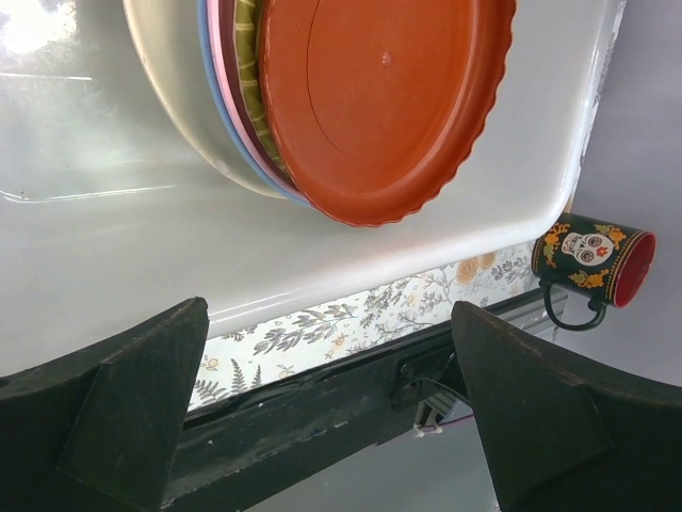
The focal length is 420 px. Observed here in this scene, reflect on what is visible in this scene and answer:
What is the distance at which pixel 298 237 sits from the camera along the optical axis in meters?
0.228

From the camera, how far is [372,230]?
0.797ft

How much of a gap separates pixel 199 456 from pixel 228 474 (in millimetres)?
41

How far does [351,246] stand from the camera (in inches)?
8.79

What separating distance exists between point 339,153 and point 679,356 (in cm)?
63.1

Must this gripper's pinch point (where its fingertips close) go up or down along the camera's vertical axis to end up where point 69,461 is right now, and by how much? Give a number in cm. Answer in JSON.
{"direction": "down", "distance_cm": 1.8}

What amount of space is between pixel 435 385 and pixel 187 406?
17.75 inches

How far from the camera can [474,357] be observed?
0.415ft

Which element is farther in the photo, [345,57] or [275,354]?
[275,354]

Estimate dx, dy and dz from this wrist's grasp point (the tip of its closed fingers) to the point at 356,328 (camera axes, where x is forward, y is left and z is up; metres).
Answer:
(0.265, -0.025, -0.049)

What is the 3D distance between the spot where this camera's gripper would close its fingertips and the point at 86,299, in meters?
0.096

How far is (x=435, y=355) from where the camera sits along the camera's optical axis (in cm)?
50.8

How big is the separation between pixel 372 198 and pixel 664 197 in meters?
0.531

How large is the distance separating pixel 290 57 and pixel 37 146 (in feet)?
0.472

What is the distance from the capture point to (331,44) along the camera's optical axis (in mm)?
193

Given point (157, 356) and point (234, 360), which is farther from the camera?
point (234, 360)

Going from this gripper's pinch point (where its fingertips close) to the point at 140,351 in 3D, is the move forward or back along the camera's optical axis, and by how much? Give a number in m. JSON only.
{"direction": "back", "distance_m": 0.050}

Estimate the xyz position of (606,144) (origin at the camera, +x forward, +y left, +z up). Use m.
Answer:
(0.601, -0.399, 0.168)

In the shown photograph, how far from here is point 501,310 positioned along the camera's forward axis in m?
0.585

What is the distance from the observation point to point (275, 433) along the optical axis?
0.396 meters

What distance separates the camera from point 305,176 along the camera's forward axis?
0.209m

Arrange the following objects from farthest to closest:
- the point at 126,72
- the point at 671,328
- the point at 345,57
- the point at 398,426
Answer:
the point at 671,328
the point at 398,426
the point at 126,72
the point at 345,57

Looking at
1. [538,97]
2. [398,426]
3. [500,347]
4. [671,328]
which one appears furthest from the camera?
[671,328]

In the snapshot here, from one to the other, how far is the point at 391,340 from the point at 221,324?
307 millimetres

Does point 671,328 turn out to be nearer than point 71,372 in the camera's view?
No

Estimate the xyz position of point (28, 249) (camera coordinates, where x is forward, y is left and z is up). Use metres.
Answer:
(0.189, 0.140, 0.005)

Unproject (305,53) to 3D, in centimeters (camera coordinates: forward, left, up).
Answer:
(18.6, 1.2, 9.2)
